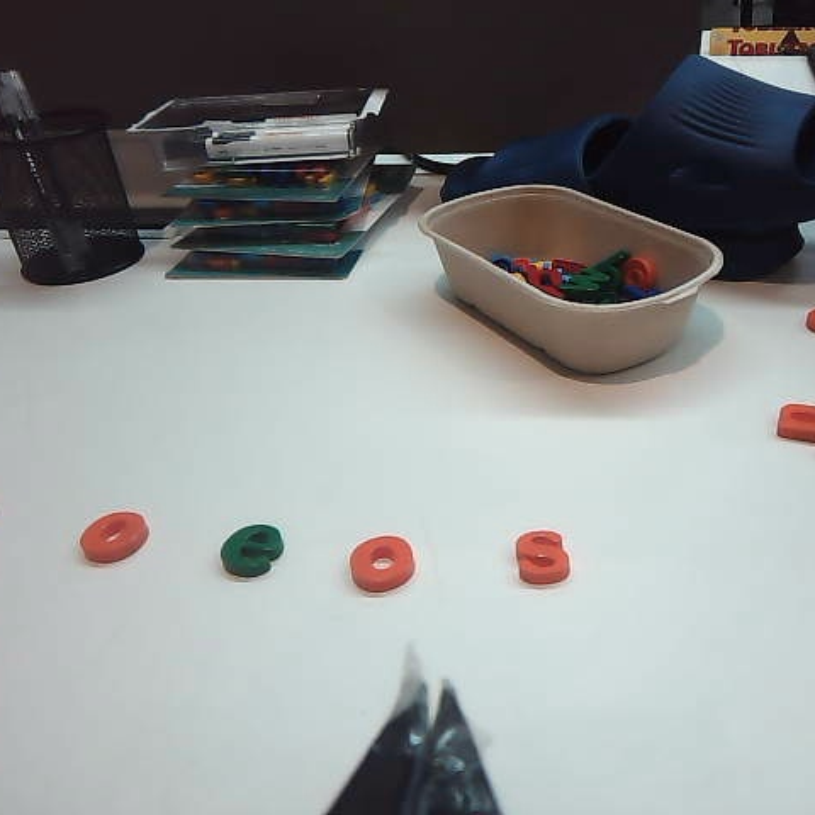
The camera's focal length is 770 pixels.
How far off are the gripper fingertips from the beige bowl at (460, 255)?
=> About 35.9 cm.
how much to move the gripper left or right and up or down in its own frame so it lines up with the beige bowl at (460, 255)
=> Left by 2.2 cm, down by 7.3 cm.
